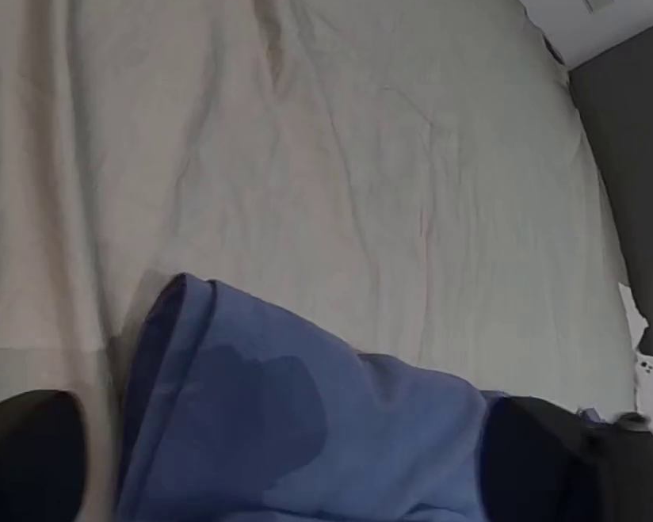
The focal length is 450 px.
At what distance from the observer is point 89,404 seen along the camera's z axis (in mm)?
128

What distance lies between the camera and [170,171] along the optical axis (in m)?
0.170

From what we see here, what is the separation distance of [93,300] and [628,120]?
5.081ft

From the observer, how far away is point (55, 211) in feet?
0.432

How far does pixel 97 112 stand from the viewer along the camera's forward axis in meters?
0.150

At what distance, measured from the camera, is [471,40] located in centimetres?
56.4

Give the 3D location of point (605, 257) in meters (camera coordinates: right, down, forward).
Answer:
(0.600, 0.011, 0.862)

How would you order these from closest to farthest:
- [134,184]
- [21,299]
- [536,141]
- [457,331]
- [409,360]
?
[21,299] < [134,184] < [409,360] < [457,331] < [536,141]

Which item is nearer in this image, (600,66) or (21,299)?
(21,299)

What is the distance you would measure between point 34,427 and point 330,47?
0.280 meters

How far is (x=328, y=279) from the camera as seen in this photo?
222mm

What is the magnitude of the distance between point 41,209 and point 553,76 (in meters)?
1.353

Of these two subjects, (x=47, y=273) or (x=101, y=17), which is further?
(x=101, y=17)

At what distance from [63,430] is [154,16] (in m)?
0.181

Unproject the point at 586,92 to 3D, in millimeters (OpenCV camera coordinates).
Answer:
(932, -554, 1348)

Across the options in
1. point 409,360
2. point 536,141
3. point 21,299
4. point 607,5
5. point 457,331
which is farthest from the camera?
point 607,5

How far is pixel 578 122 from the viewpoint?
3.937 feet

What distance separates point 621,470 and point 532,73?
1.010 metres

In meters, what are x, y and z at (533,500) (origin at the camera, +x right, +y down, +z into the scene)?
(0.041, 0.049, 0.078)

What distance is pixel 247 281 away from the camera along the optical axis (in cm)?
18.6

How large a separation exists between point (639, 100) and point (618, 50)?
0.263m

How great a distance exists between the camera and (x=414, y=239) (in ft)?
0.950

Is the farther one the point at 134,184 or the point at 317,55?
the point at 317,55
